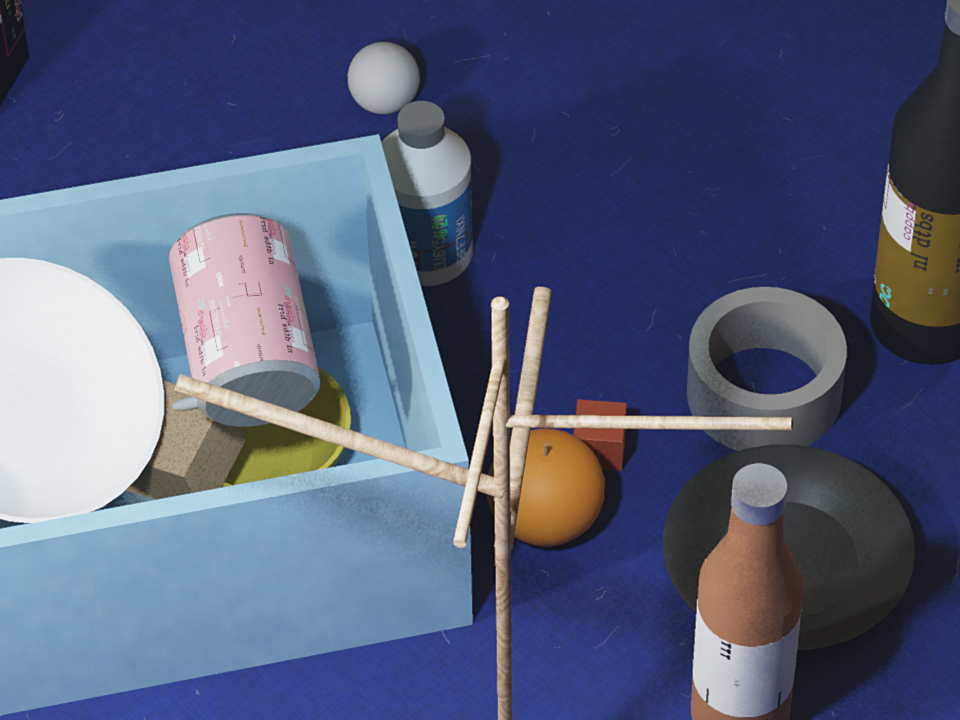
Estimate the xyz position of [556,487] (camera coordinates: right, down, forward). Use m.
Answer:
(0.047, 0.078, 2.118)

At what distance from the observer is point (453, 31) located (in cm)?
244.4

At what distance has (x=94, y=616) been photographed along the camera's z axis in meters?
2.04

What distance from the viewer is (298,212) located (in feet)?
7.14

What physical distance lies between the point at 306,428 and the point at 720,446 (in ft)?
1.72

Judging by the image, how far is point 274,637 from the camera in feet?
6.87

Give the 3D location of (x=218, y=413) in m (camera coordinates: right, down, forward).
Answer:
(-0.155, 0.032, 2.052)

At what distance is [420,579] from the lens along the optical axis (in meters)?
2.08

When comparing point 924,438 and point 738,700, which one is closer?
point 738,700

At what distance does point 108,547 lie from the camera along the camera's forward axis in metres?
1.99

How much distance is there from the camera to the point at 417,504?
2021 mm

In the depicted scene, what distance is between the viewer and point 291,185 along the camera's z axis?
2155mm

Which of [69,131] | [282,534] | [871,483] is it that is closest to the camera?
[282,534]

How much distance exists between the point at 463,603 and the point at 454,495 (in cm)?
11.3

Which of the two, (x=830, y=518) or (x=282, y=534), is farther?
(x=830, y=518)

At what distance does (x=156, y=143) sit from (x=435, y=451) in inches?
18.62

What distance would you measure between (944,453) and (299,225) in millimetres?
437
